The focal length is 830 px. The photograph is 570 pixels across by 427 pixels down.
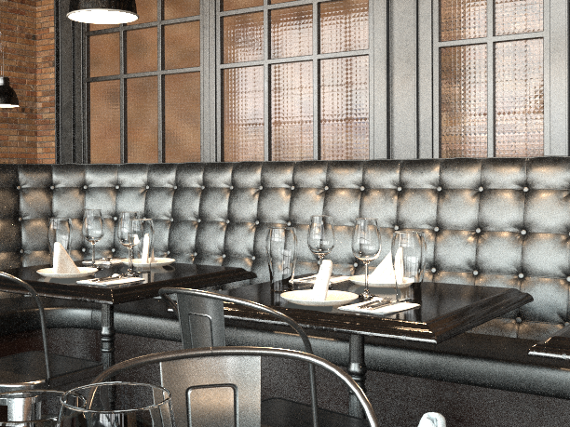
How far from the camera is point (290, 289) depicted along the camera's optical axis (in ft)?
8.96

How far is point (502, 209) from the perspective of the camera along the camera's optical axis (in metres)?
3.44

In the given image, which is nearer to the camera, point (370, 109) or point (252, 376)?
point (252, 376)

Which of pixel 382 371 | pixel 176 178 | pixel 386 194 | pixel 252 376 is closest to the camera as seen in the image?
pixel 252 376

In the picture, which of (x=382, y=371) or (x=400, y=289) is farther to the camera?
(x=382, y=371)

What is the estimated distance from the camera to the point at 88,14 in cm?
336

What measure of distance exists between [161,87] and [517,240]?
2.44 meters

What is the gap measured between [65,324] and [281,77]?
1.75m

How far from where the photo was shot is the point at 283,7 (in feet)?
14.7

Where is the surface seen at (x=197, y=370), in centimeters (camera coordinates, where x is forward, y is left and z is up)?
(136, 14, -26)

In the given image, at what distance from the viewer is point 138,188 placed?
4447mm

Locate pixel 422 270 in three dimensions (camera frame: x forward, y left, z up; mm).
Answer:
(2517, -407, -168)

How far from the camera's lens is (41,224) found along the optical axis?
14.4 ft

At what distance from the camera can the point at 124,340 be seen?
385 cm

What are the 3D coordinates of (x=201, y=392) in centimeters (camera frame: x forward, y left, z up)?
(136, 14, -29)

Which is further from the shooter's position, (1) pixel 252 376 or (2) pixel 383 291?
(2) pixel 383 291

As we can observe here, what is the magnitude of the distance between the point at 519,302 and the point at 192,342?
1170 mm

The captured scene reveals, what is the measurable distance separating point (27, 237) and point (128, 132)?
107 cm

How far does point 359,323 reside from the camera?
88.7 inches

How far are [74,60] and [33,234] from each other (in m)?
1.47

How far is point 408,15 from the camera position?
13.5 feet

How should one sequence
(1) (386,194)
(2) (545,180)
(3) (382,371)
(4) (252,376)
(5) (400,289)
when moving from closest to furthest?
(4) (252,376)
(5) (400,289)
(3) (382,371)
(2) (545,180)
(1) (386,194)

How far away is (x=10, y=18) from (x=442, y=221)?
7.89 meters
